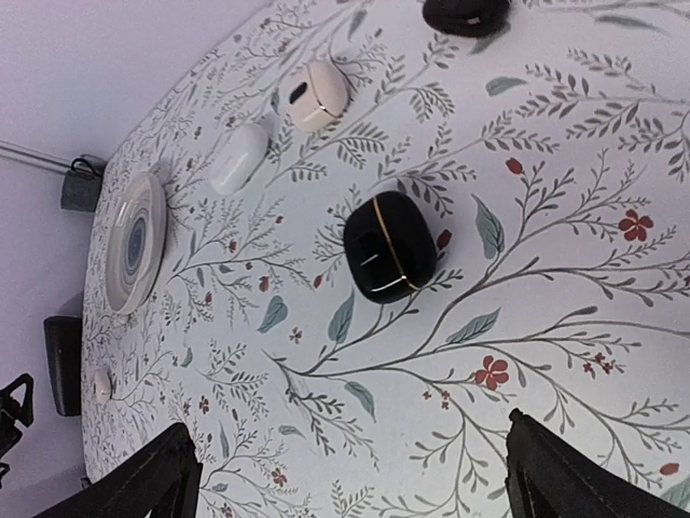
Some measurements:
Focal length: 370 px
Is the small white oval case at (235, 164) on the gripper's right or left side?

left

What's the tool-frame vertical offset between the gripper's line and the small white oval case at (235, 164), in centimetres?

up by 3.6 cm

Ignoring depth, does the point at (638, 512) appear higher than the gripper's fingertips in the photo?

no

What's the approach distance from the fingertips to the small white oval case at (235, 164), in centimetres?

roughly 21.8 cm

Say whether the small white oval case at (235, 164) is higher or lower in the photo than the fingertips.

higher

